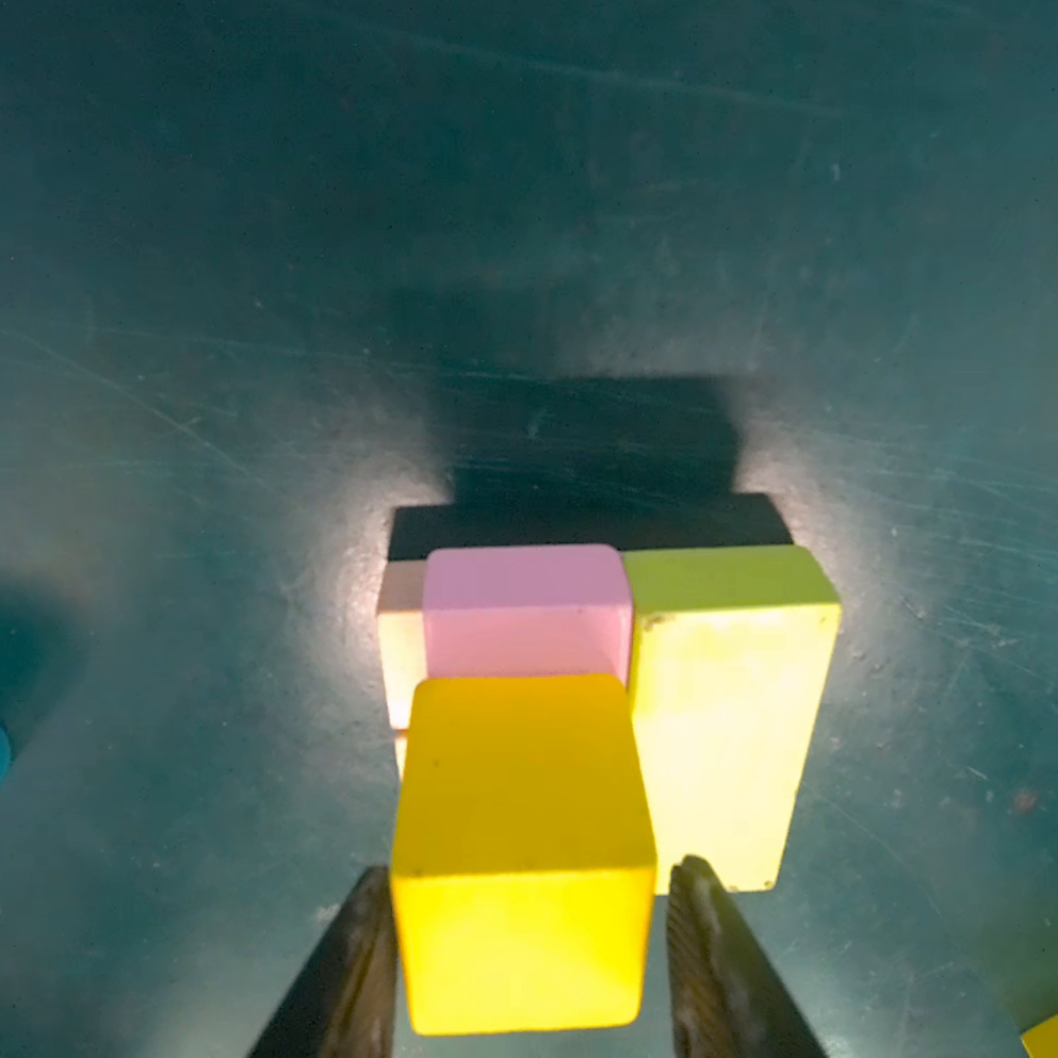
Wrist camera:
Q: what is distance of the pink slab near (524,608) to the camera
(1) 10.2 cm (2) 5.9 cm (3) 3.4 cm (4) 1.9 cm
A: (1)
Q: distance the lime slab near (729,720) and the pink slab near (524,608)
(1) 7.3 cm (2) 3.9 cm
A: (2)
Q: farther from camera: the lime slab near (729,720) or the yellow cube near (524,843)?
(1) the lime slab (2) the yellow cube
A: (1)
